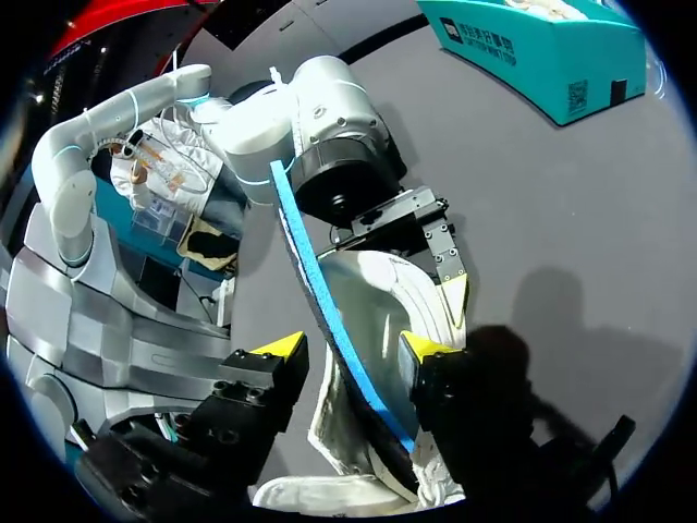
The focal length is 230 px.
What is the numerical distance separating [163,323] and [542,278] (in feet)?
2.79

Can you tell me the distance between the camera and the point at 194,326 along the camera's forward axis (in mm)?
612

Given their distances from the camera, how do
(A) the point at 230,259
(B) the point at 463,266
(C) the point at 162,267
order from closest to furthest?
(B) the point at 463,266 < (C) the point at 162,267 < (A) the point at 230,259

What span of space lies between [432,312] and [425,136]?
250mm

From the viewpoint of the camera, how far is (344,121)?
201 millimetres

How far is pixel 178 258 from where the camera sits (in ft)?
5.62

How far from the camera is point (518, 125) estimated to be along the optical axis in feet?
0.66

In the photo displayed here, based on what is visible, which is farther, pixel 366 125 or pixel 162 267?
pixel 162 267

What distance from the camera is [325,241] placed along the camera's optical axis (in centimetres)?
32.0

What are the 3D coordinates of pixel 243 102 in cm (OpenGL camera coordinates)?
(-15.3, 20.6, -24.8)

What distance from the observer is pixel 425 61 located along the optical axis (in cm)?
36.0

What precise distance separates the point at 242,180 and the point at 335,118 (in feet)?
0.60

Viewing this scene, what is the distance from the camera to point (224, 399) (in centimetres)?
6.1

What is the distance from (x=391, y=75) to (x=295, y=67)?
6.871ft

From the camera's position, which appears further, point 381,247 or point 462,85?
point 462,85

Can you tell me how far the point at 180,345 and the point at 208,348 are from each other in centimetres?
11.0

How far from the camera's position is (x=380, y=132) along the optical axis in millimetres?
220

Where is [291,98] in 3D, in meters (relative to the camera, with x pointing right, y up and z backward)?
(-0.079, 0.194, -0.242)

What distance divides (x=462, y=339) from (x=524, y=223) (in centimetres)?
12.2

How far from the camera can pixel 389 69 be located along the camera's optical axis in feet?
1.40

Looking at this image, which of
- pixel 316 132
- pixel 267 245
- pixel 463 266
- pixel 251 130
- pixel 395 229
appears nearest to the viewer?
pixel 463 266

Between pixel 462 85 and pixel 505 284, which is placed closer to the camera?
pixel 505 284

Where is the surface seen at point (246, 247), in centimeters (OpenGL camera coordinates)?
(-23.0, 0.6, -46.4)
